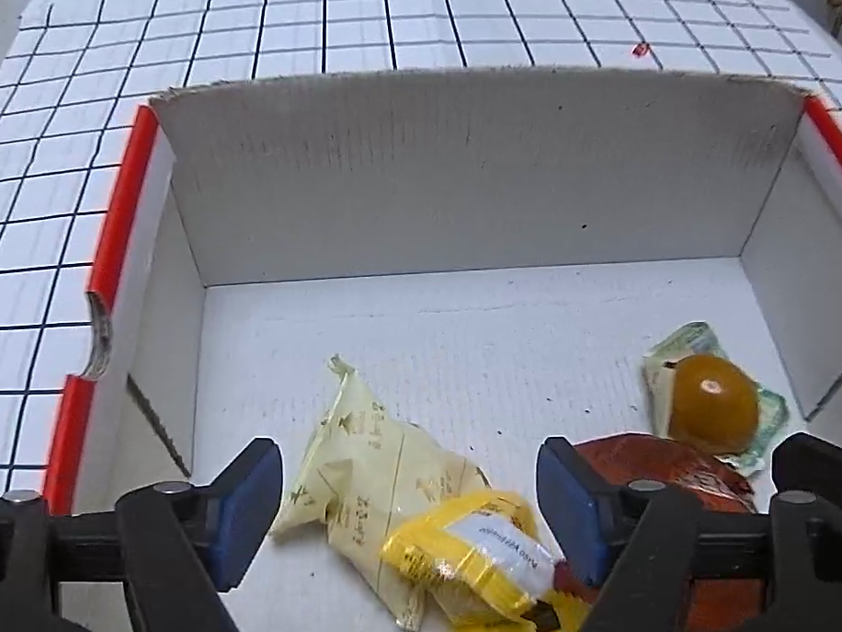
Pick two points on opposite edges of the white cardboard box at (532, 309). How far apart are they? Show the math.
Physical size ≈ 16.7 cm
Opposite edges: (529, 498), (536, 68)
Apparent size = √((536 − 529)² + (498 − 68)²) = 430 px
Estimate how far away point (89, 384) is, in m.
0.170
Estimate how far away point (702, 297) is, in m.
0.320
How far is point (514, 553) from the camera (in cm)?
19.5
